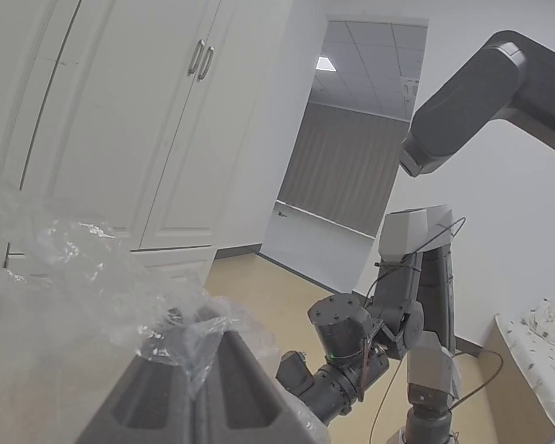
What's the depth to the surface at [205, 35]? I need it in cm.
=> 74.4 cm.
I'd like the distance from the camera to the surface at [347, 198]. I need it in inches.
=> Roughly 184.9 in from the viewpoint.
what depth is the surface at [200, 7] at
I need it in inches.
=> Roughly 26.9 in.
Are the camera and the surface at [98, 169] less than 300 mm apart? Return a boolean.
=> False
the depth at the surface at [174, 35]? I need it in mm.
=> Around 653 mm.
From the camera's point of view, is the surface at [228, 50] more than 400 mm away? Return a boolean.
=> True
